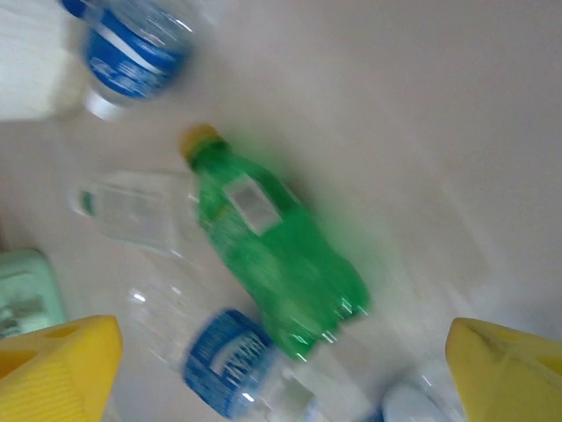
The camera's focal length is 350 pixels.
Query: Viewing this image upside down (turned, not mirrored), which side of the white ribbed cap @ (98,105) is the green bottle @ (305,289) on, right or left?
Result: Left
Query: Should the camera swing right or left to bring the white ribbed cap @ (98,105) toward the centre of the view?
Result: Left
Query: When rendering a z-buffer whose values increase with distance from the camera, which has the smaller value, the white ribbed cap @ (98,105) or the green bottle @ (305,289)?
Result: The green bottle
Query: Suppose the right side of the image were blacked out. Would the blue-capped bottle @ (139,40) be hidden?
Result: No
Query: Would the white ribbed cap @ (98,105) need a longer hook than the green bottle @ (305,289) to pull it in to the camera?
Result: Yes
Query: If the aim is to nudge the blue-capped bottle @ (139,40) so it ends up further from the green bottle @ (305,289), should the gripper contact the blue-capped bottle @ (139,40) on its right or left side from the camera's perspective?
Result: Right
